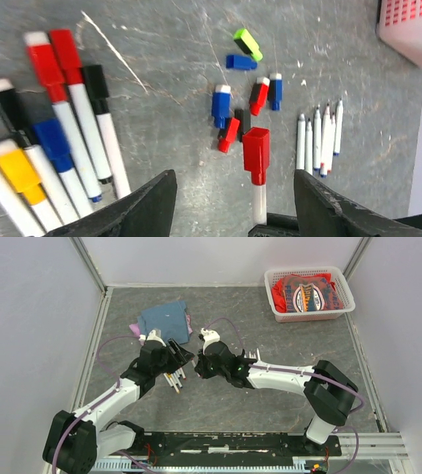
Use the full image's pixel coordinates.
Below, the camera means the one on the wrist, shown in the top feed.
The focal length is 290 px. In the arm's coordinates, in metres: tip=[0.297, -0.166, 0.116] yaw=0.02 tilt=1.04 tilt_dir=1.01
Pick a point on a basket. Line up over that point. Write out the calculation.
Basket: at (416, 14)
Spot straight below the gripper: (144, 155)
Error right in the picture ≈ 0.400 m
Error up in the picture ≈ 0.184 m
Picture right, in the arm's axes = (cos(yaw), sin(yaw)) = (cos(0.02), sin(0.02)) = (1.000, 0.020)
Picture up, in the arm's axes = (-sin(yaw), cos(yaw)) = (-0.020, 1.000)
Move = error right · picture right + error up · picture up = 0.400 · (1.000, 0.020) + 0.184 · (-0.020, 1.000) = (0.396, 0.192) m
Target = tip + move = (0.297, -0.166) + (0.396, 0.192) = (0.693, 0.026) m
Distance to move = √(0.396² + 0.192²) = 0.440 m
Lined up before moving (within 0.02 m)? 0.440 ≥ 0.02, so no
